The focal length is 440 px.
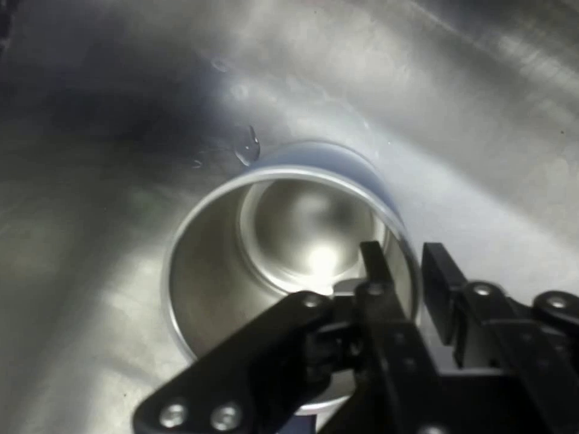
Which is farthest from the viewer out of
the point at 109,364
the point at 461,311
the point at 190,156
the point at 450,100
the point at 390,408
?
the point at 109,364

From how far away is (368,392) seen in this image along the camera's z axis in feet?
0.292

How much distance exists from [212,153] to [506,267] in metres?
0.163

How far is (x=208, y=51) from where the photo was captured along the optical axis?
216 millimetres

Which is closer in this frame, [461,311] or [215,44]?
[461,311]

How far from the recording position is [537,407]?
0.074 metres

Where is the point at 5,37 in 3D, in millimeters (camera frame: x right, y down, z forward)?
(-70, -45, 117)

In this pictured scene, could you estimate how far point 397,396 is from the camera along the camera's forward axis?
0.075 m

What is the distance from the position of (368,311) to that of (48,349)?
239 mm

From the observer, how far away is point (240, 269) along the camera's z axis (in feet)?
0.734

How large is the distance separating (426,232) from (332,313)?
11.9 cm

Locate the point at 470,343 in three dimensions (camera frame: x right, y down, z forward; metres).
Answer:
(0.052, 0.036, 0.123)

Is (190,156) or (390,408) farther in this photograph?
(190,156)

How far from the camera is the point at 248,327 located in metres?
0.110

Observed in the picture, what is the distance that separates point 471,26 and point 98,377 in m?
0.287

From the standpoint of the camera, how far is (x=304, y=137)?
222mm

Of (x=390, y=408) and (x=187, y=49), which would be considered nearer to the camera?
(x=390, y=408)

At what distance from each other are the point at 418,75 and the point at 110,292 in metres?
0.209

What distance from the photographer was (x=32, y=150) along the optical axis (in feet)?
0.791

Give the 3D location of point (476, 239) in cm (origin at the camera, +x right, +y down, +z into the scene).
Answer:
(9.6, 1.1, 22.0)

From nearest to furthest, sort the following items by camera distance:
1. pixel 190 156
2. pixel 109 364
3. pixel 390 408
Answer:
pixel 390 408 < pixel 190 156 < pixel 109 364

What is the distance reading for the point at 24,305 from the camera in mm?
267

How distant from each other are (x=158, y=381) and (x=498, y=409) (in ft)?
0.788
